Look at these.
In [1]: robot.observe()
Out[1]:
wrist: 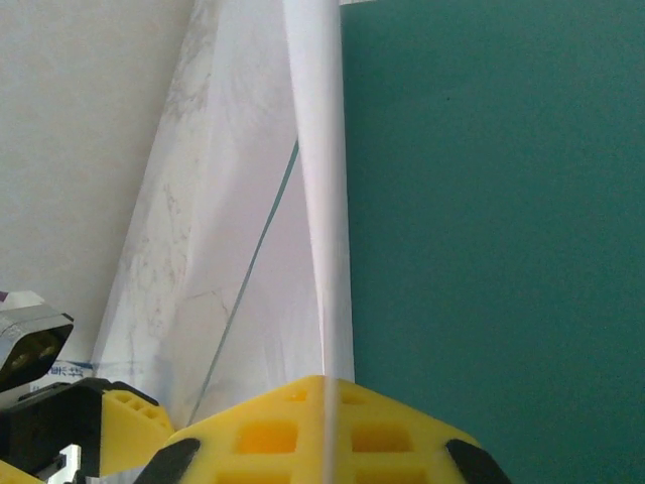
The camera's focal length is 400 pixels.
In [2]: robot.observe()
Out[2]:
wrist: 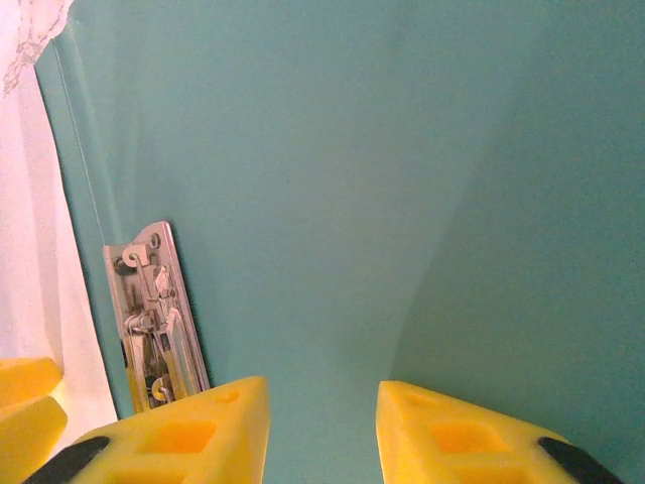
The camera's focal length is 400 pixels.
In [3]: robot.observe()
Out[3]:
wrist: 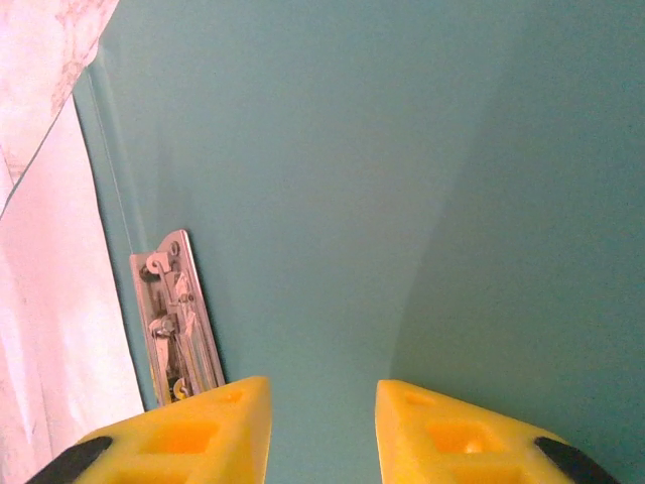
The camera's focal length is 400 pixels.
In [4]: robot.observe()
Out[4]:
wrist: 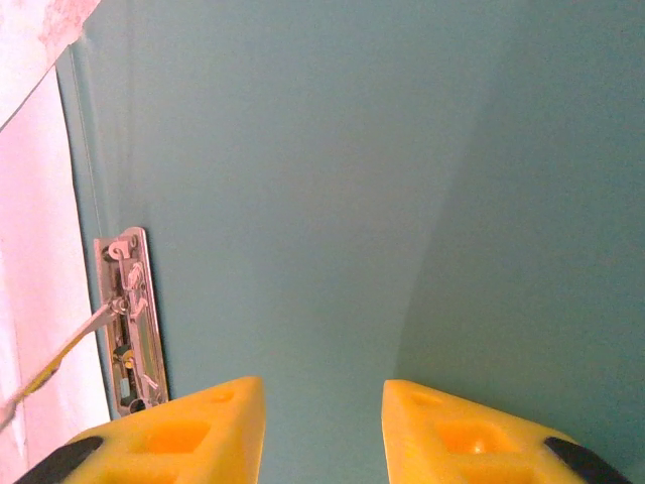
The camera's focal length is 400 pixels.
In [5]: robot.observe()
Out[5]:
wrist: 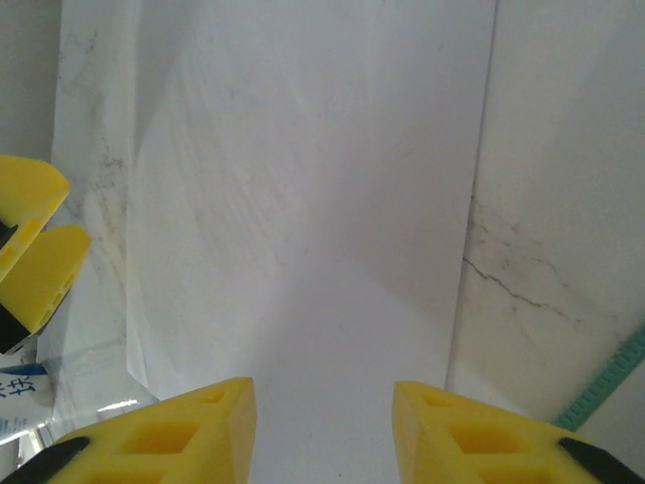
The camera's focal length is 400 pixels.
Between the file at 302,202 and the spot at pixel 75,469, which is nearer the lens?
The spot at pixel 75,469

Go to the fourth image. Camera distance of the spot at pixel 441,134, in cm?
8.1cm

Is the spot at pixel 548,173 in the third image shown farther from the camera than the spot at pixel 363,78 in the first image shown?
No

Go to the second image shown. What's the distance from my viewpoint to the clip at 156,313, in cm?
14.4cm

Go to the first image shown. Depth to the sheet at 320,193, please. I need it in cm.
19.3cm

